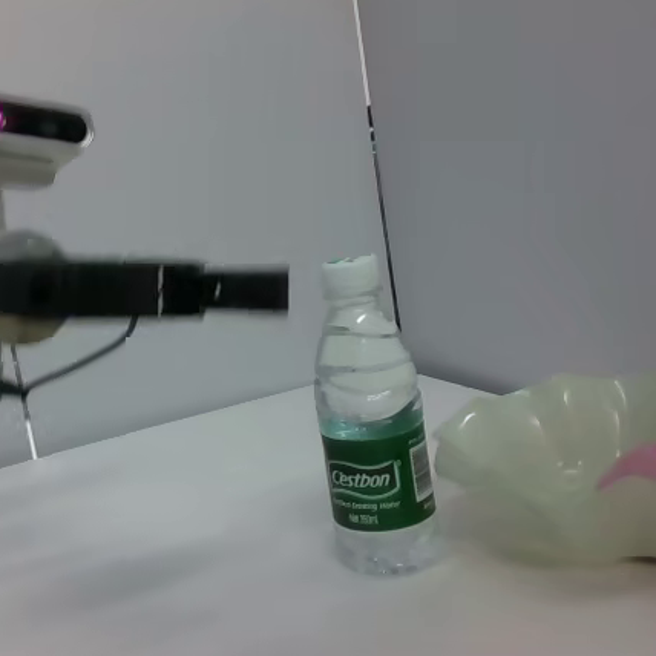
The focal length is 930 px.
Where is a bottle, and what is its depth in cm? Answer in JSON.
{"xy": [368, 397], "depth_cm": 50.8}
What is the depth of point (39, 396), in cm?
89.4
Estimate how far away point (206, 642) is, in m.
0.48
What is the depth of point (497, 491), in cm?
49.0
